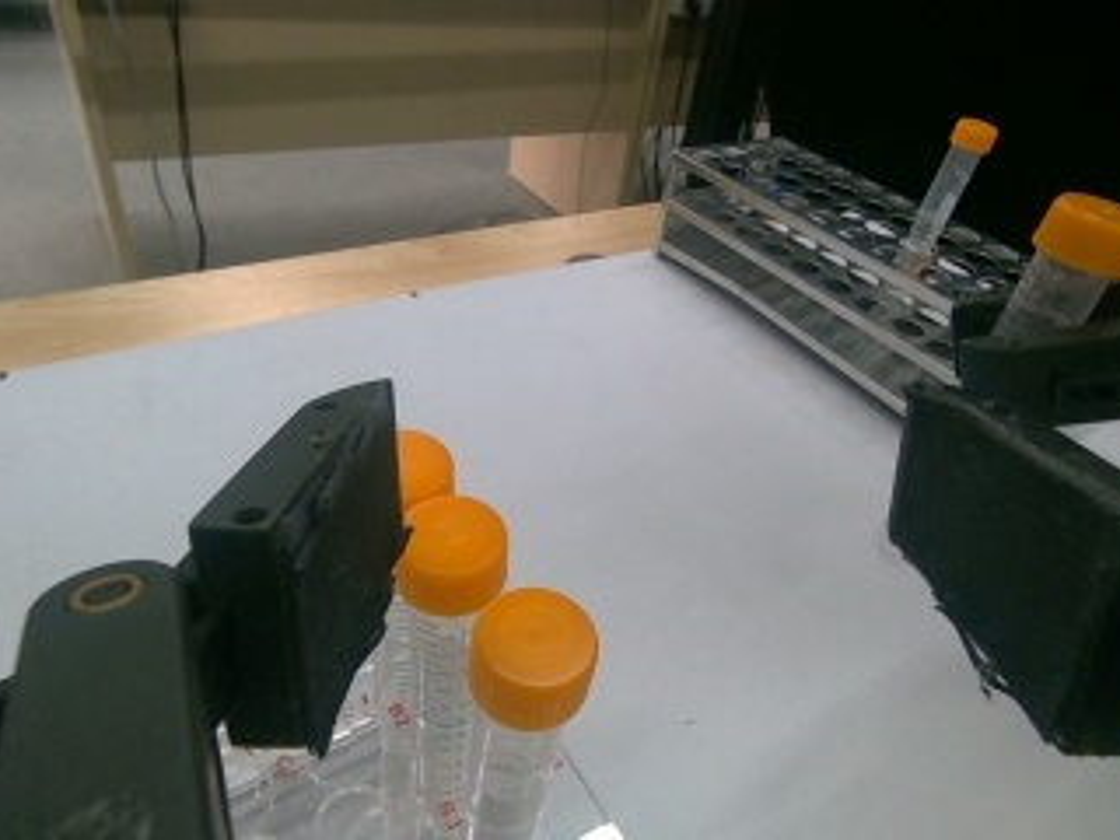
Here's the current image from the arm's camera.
the orange cap at pixel column 530, row 656 span across: 20 mm
